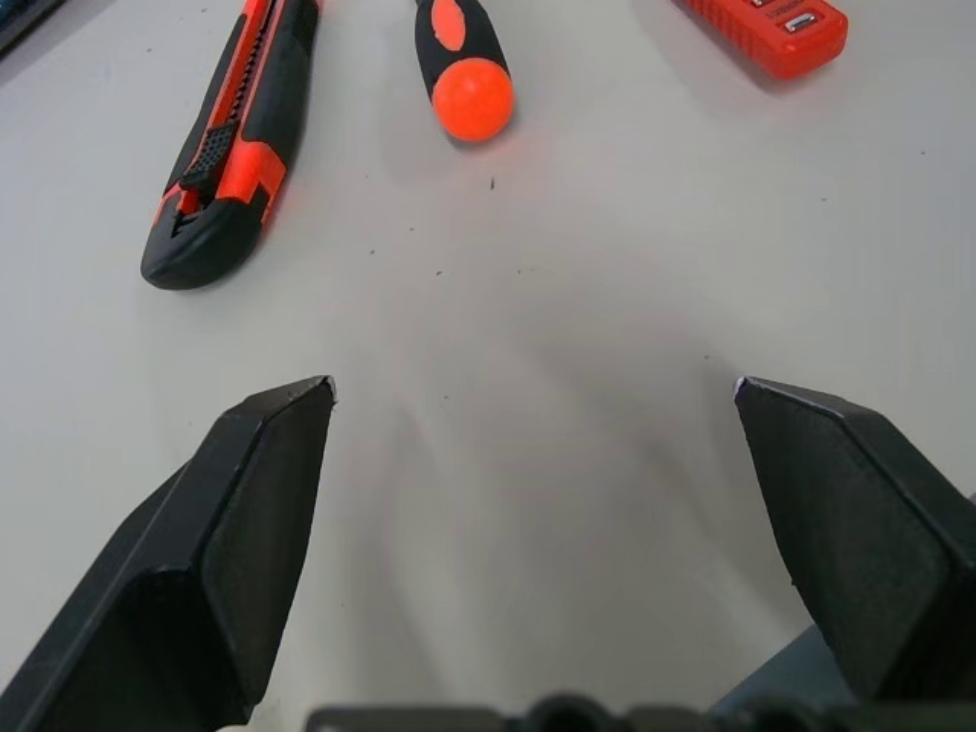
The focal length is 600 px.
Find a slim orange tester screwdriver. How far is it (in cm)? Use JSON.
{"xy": [459, 49], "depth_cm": 15.0}
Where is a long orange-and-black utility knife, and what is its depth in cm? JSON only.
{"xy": [235, 159], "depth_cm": 17.1}
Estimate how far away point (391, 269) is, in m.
0.149
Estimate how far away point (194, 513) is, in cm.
6.2
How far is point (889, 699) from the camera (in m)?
0.065
